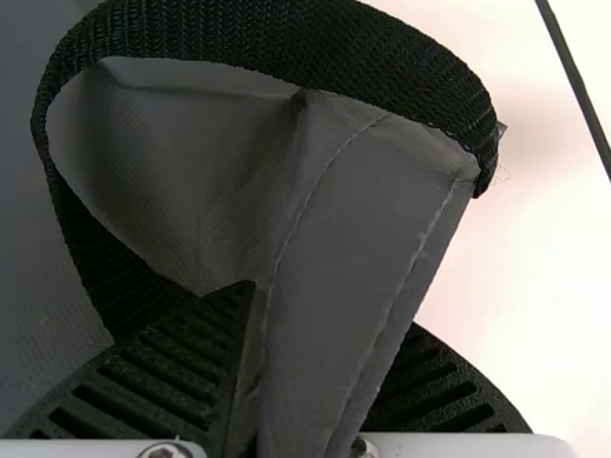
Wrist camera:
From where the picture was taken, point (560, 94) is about 47.6 cm away.
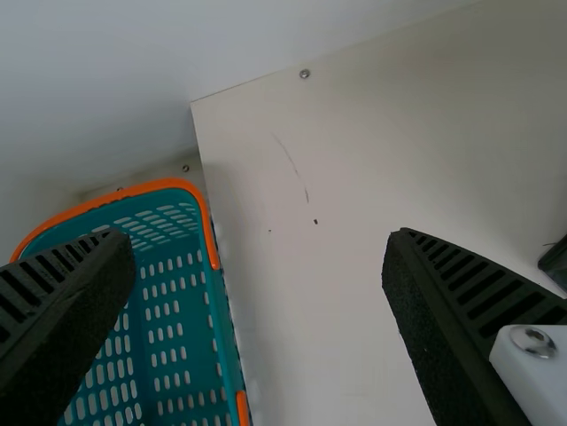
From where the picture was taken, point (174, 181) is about 44.3 cm away.
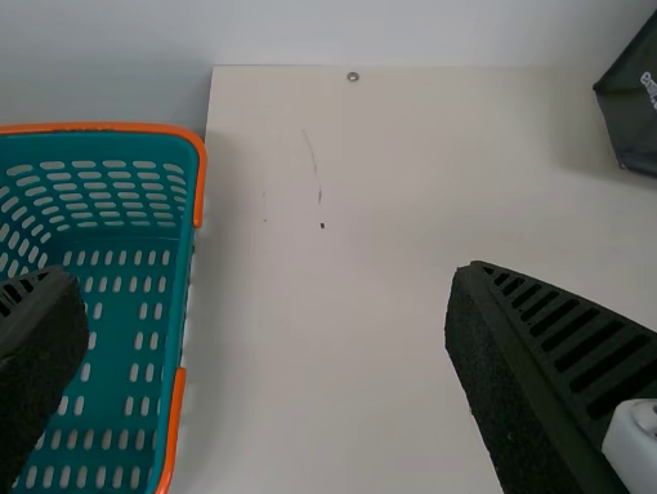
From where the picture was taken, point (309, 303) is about 46.7 cm away.
